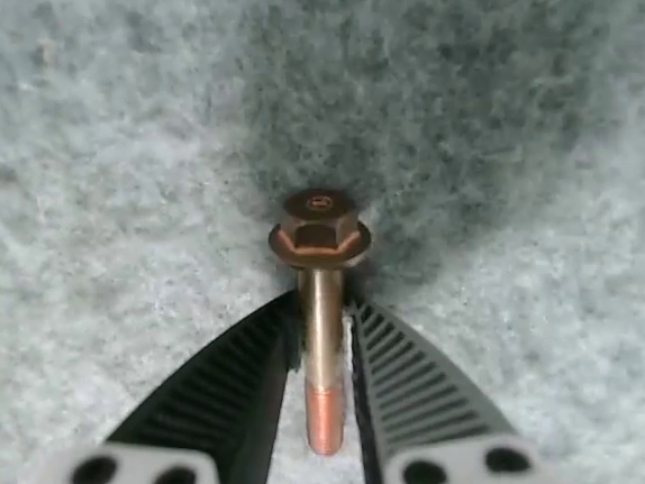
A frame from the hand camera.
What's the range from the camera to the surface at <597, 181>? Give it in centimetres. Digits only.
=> 10.4
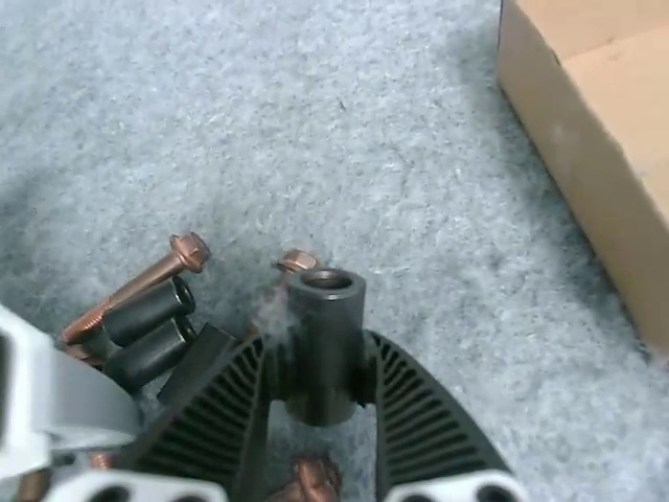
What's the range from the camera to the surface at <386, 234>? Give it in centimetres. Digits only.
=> 19.5
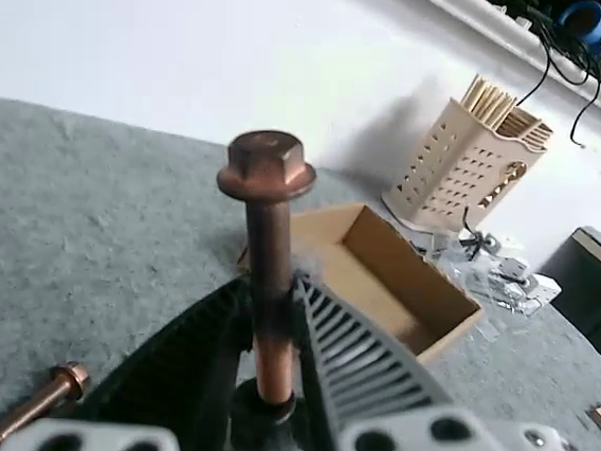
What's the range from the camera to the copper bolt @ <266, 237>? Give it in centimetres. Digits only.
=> 11.7
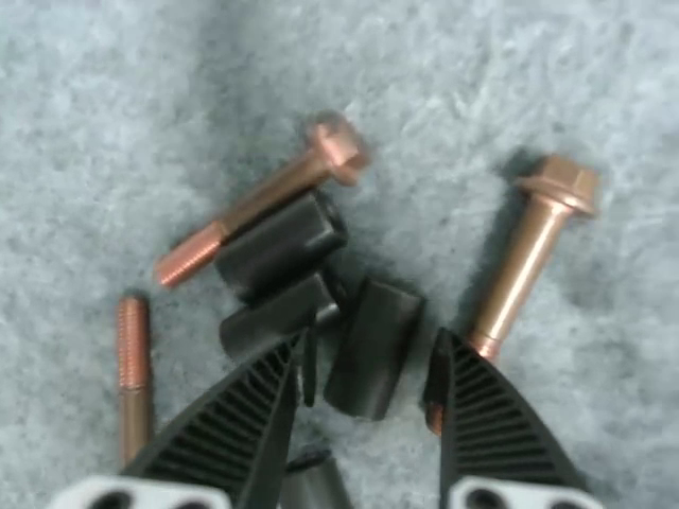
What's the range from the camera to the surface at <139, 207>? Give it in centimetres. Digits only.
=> 14.8
